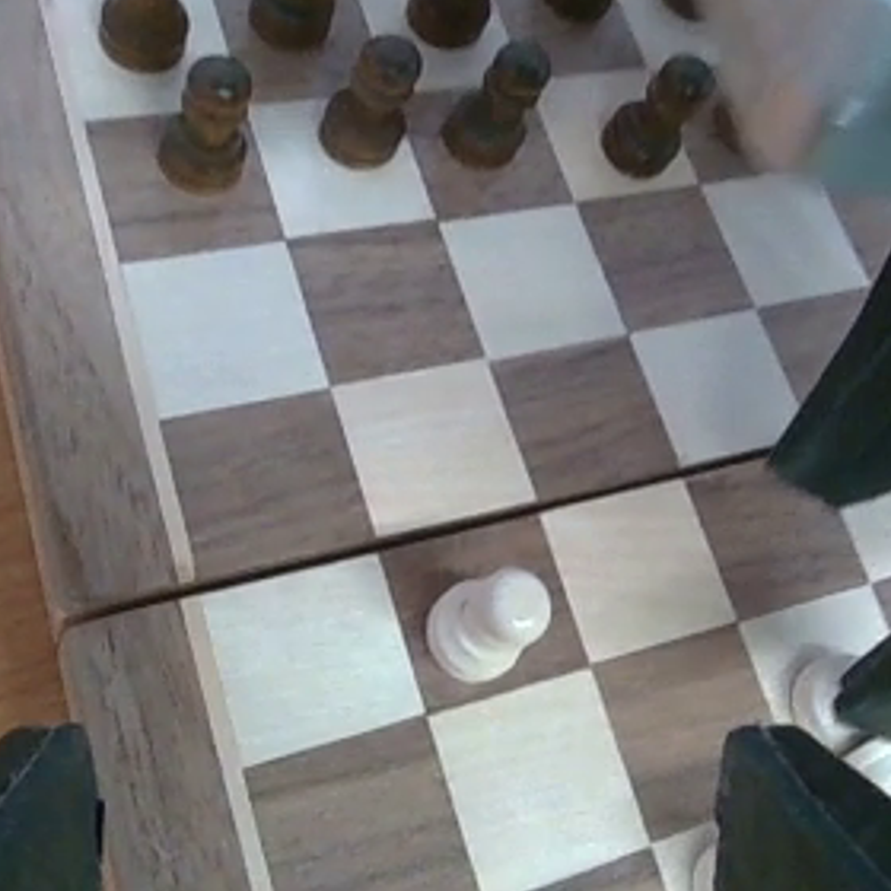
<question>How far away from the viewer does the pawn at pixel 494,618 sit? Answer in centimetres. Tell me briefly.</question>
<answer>19.5 centimetres, roughly.</answer>
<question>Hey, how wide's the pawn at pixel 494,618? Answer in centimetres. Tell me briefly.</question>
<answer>Just about 1.5 centimetres.</answer>
